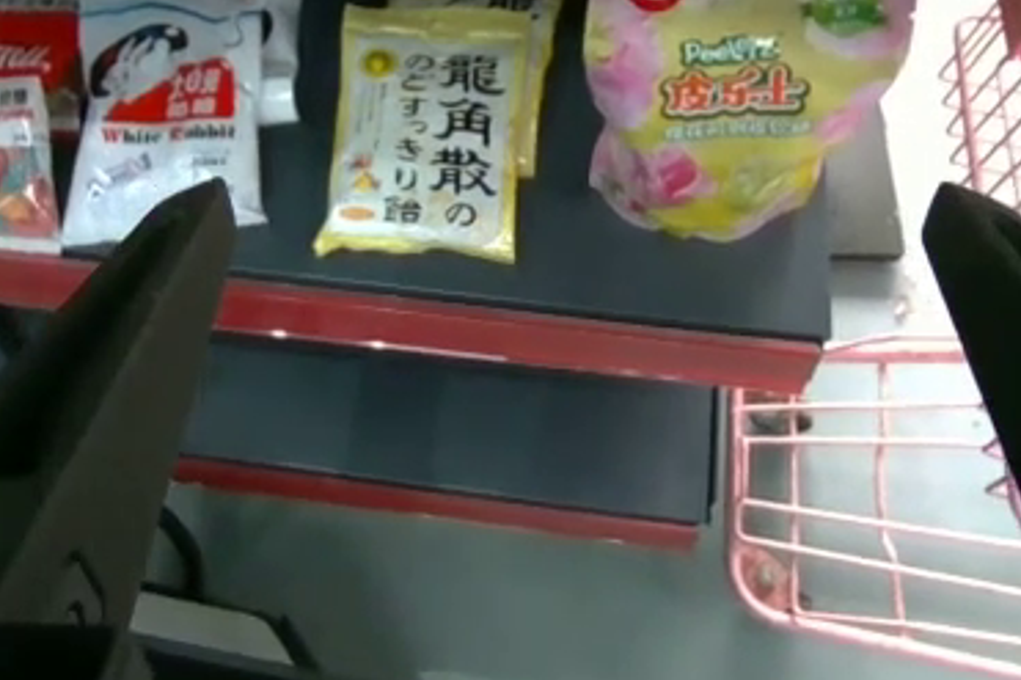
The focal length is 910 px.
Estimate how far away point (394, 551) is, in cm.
99.9
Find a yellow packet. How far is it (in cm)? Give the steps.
Pixel: (419, 188)
Edge pixels: (337, 126), (513, 139)
Apparent size = √((513 - 337)² + (139 - 126)²) = 176 px
Actual size ≈ 11.9 cm
Depth = focal length · actual size / apparent size = 910 · 11.9 / 176 = 61.5 cm
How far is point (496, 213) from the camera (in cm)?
58.9
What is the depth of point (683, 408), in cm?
96.8
